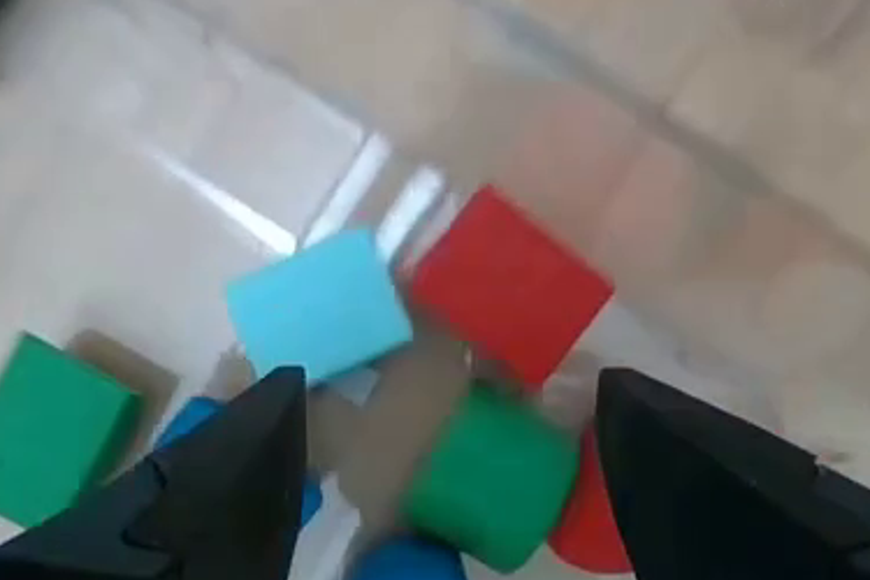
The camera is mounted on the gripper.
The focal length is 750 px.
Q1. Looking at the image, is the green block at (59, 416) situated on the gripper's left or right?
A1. left

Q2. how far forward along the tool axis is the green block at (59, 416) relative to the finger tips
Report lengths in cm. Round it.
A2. 5 centimeters

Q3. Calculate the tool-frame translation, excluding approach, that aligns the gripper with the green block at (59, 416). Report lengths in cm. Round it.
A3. left 8 centimeters, down 3 centimeters

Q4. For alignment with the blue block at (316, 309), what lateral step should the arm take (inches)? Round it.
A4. left 1 inch

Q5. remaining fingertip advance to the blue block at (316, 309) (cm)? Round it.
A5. 6 centimeters

